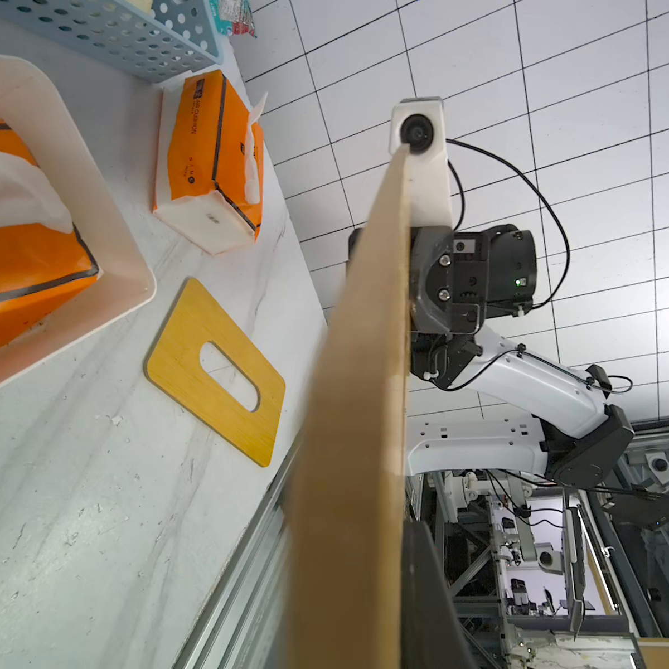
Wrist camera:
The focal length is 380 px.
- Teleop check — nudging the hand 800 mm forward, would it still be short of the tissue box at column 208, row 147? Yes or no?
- no
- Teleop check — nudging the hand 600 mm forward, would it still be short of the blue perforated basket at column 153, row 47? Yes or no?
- no
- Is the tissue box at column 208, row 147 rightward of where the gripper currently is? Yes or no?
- no
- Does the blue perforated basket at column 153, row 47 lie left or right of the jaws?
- left
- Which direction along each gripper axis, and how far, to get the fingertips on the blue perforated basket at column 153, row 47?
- 193 mm left, 154 mm up and 357 mm forward
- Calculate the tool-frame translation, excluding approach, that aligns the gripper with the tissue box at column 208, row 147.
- 157 mm left and 76 mm up
